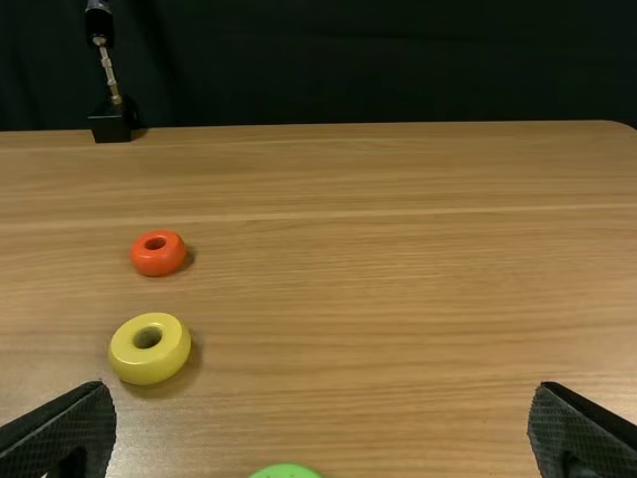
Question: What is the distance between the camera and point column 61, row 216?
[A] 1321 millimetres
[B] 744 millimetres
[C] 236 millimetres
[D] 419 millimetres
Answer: [D]

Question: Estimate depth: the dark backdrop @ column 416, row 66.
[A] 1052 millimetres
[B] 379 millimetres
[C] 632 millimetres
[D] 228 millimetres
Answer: [C]

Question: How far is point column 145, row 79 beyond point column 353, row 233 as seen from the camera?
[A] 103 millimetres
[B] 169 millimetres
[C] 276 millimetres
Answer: [C]

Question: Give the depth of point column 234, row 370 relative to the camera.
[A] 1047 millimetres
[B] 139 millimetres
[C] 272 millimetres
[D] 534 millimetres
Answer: [C]

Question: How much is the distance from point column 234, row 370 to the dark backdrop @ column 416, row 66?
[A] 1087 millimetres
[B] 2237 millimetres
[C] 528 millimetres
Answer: [C]

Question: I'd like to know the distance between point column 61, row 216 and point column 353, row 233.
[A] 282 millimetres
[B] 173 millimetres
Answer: [A]

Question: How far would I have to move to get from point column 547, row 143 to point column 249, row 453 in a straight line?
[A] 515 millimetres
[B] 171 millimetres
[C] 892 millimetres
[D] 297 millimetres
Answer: [A]

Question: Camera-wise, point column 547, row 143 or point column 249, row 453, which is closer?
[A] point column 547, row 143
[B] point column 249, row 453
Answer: [B]

